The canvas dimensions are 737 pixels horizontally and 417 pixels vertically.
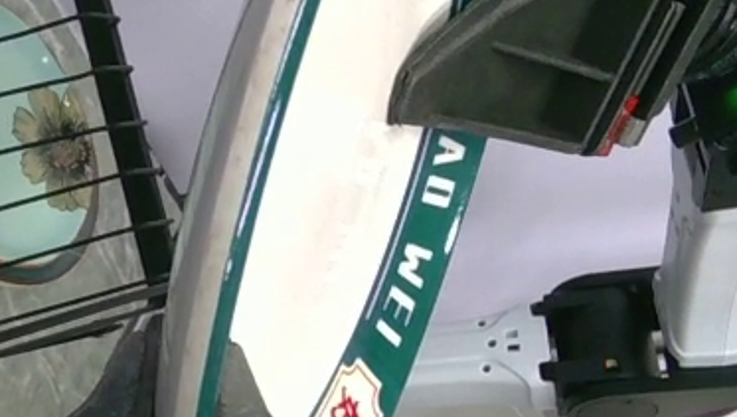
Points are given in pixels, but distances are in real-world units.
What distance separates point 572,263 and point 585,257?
15 mm

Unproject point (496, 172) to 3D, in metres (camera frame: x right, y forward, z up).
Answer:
(0.119, 0.855, 0.033)

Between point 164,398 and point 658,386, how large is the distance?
20.02 inches

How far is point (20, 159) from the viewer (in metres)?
0.601

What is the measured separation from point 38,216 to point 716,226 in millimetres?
428

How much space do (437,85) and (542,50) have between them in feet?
0.133

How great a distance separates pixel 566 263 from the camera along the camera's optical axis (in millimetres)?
908

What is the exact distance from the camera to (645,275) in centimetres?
59.7

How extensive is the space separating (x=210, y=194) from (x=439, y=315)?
88.1 cm

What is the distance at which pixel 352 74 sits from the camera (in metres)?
0.194

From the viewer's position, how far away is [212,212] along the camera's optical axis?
0.095 meters

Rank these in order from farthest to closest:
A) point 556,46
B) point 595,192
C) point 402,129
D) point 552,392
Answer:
point 595,192 > point 552,392 > point 556,46 > point 402,129

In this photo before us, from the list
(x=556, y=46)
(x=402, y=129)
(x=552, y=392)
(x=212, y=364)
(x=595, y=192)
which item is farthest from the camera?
(x=595, y=192)

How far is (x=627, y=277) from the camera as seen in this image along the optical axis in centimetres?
59.6

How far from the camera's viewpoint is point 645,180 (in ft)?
2.775

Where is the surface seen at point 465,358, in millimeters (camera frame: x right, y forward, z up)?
(64, 596, -103)

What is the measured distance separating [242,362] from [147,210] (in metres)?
0.255

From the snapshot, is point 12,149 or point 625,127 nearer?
point 625,127

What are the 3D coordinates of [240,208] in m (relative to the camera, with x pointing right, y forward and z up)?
(-0.015, 0.095, 0.000)

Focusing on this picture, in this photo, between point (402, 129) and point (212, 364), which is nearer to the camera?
point (212, 364)

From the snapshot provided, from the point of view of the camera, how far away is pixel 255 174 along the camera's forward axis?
0.096 metres

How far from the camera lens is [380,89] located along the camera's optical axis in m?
0.212
